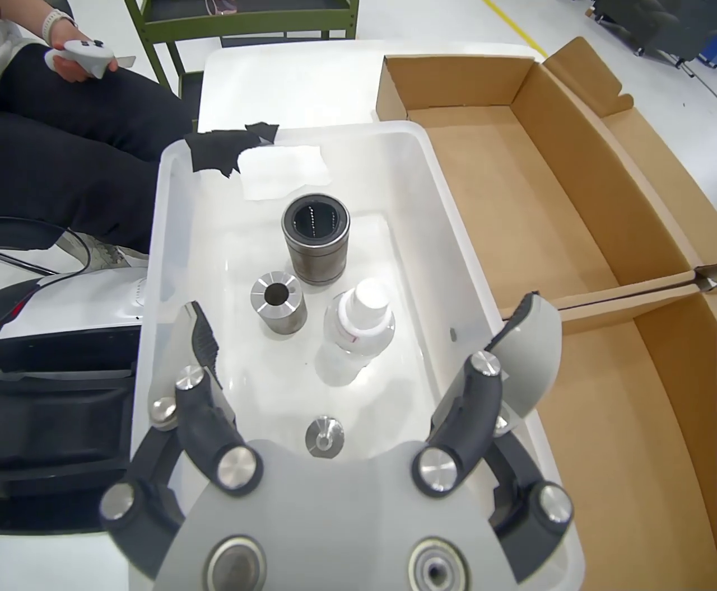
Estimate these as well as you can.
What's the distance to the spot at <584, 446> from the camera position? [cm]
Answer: 20.6 centimetres
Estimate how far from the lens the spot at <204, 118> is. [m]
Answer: 0.339 metres
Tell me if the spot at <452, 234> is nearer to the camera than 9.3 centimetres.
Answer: No
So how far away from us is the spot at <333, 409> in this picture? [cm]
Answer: 21.4 centimetres
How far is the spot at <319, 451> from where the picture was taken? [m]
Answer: 0.161 metres
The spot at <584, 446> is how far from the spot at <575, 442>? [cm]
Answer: 0.9 centimetres
